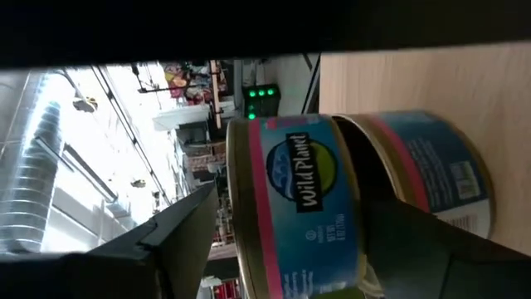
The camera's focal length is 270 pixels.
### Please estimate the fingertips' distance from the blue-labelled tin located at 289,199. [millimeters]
Roughly 13mm.

